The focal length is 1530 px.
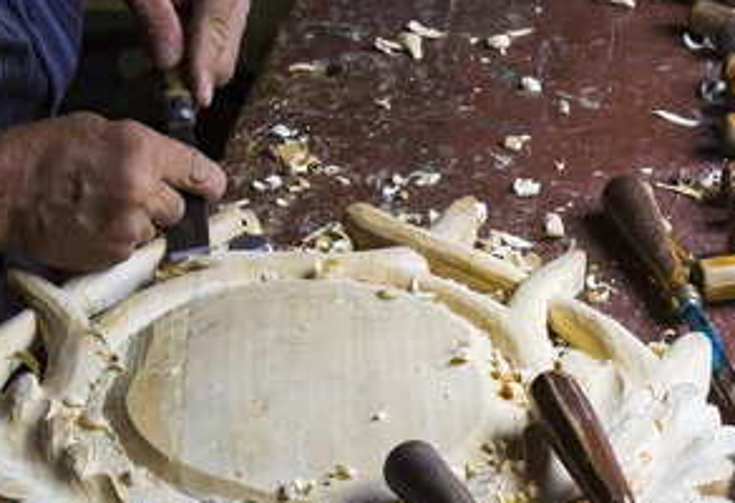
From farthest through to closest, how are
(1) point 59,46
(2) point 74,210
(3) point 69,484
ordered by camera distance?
(1) point 59,46 → (2) point 74,210 → (3) point 69,484

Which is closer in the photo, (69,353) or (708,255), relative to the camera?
(69,353)

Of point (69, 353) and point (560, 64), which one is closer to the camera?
point (69, 353)

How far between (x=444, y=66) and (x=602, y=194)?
0.43 metres

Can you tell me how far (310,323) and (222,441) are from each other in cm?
18

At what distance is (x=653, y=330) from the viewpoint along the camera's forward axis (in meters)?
1.52

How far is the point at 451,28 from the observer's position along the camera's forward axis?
85.7 inches

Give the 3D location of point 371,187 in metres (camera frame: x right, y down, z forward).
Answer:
(0.00, -0.07, 1.77)

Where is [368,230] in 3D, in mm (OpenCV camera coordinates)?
(1, -22, 1565)

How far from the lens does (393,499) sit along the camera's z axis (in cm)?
120

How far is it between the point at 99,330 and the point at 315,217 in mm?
390

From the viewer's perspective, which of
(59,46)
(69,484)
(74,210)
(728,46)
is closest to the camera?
(69,484)

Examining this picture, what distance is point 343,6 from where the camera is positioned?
226cm

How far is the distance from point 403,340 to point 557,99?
0.71 metres

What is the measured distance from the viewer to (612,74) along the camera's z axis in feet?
6.72

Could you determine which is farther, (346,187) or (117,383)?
(346,187)

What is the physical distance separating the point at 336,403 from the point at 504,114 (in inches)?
29.3

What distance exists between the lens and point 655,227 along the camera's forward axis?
1.60 metres

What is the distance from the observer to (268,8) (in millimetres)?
3870

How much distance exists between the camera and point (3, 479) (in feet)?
3.95

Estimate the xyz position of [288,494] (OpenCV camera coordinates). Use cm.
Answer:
(-6, 19, 120)

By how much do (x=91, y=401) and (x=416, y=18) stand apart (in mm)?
1063

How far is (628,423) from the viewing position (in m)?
1.26
